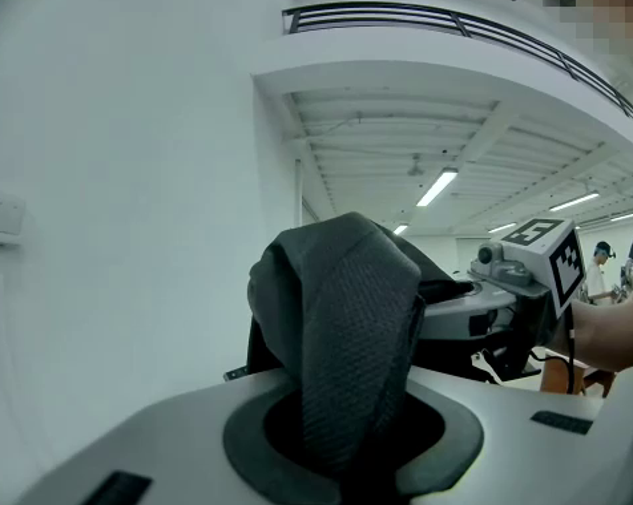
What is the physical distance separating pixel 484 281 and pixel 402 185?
3.50 metres

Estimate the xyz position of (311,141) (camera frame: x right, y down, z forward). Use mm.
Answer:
(-78, -1298, 2211)

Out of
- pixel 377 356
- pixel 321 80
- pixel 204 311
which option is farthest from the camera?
pixel 321 80

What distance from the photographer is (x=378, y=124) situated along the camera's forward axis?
183.0cm

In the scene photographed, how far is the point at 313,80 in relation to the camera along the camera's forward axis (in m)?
1.11

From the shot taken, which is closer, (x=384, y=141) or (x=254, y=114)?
(x=254, y=114)

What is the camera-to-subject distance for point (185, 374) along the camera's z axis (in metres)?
0.55

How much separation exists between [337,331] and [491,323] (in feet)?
0.49

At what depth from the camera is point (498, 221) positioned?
4.17 meters

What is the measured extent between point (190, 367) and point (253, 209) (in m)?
0.90

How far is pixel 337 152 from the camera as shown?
2.41 meters

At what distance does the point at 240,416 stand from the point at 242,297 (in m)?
1.03

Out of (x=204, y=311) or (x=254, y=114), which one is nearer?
(x=204, y=311)

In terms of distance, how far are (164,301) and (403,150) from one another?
268.6 centimetres

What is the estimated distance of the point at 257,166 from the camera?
1257 millimetres

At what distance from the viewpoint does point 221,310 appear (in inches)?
32.33

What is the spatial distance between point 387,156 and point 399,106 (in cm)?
87.2

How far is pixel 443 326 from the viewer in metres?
0.13

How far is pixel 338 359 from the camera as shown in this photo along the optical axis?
6.4 cm

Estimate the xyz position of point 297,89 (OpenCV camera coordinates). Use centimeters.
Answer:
(-16.3, -112.1, 119.3)

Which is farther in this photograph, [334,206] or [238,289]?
[334,206]

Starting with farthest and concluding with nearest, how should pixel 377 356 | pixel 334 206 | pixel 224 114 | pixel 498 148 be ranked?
pixel 334 206, pixel 498 148, pixel 224 114, pixel 377 356

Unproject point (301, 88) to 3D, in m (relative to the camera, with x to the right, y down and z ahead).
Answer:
(-0.135, -1.124, 1.183)
